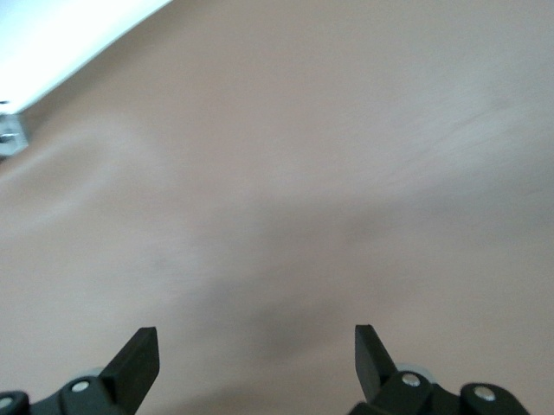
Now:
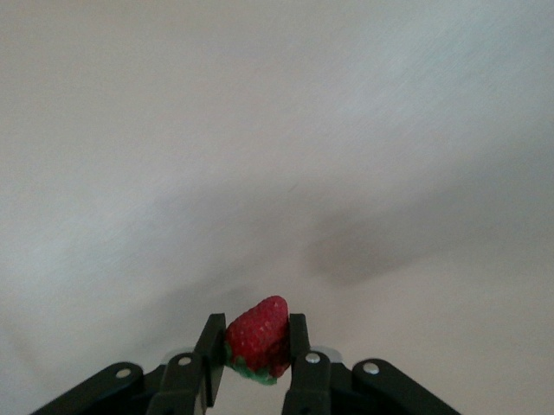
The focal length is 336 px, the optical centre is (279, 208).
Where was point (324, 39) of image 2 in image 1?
[305, 271]
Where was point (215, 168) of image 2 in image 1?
[229, 345]
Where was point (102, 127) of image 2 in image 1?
[154, 307]
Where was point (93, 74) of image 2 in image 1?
[152, 272]
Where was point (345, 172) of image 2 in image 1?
[317, 361]
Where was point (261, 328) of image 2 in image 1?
moved
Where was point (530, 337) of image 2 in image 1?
out of view
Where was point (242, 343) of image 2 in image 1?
moved
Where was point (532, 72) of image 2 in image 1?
[447, 310]
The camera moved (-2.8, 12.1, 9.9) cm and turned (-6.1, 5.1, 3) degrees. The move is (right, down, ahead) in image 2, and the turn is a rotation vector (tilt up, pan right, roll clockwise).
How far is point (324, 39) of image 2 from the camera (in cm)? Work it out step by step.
Match in image 1: (305, 271)
Lens distortion: small
With the camera's turn undone = (305, 271) rotated by (6.1, -5.1, -3) degrees = (277, 234)
Parallax in y = 234 - 39 = 195 px
Pixels from centre = 234 - 208 = 26 px
Depth = (focal length * move down - pixels from centre * move ahead) / parallax = (336 * 12.1 - 26 * 9.9) / 195 = (4065.6 - 257.4) / 195 = 3808.2 / 195 = 19.5 cm
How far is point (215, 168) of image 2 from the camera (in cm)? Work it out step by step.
Match in image 1: (229, 345)
Lens distortion: small
With the camera's turn undone = (229, 345) rotated by (6.1, -5.1, -3) degrees = (207, 310)
Parallax in y = 310 - 168 = 142 px
Pixels from centre = 310 - 208 = 102 px
Depth = (focal length * move down - pixels from centre * move ahead) / parallax = (336 * 12.1 - 102 * 9.9) / 142 = (4065.6 - 1009.8) / 142 = 3055.8 / 142 = 21.5 cm
